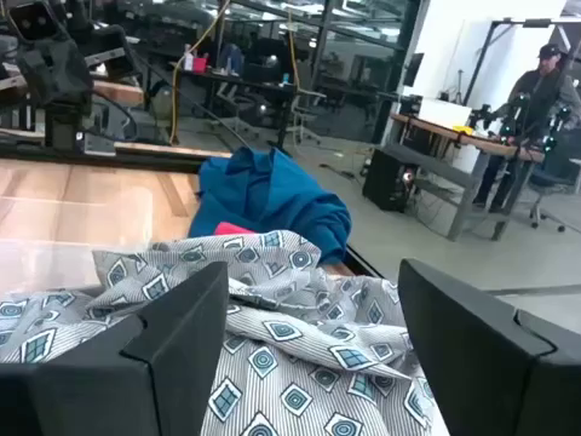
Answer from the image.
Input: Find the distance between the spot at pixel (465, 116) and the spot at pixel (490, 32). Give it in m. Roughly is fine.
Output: About 1.8 m, straight-line.
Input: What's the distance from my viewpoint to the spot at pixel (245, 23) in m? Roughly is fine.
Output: The depth is 3.5 m.
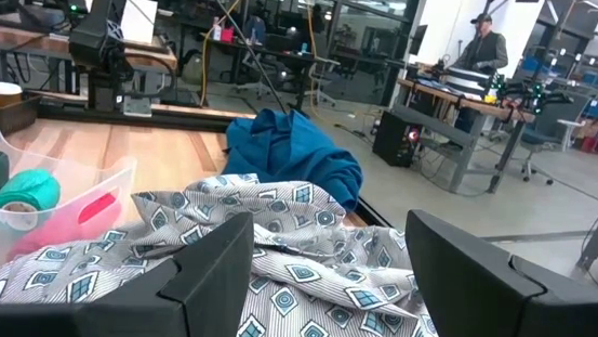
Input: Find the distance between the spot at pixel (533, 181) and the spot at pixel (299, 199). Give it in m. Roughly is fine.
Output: About 4.5 m, straight-line.
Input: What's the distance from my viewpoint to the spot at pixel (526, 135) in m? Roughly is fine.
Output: The depth is 3.5 m.
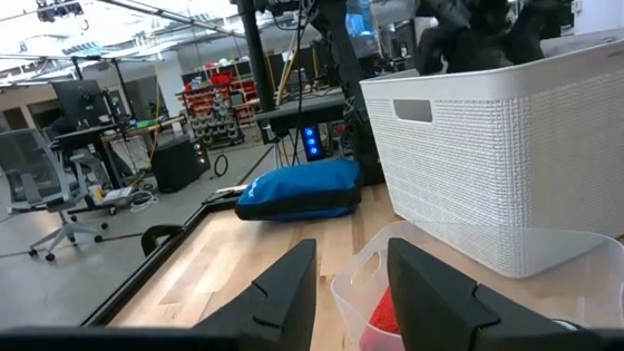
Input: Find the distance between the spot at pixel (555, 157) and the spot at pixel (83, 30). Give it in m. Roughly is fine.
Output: About 6.4 m, straight-line.
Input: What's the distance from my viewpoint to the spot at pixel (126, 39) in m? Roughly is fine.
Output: The depth is 5.5 m.
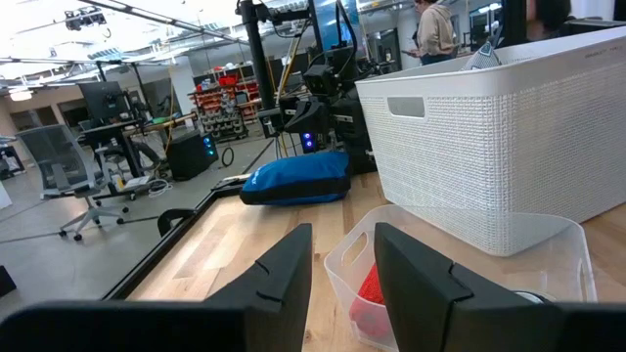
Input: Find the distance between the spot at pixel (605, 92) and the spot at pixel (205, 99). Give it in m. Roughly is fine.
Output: About 5.8 m, straight-line.
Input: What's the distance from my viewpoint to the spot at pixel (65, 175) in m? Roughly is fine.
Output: The depth is 3.2 m.
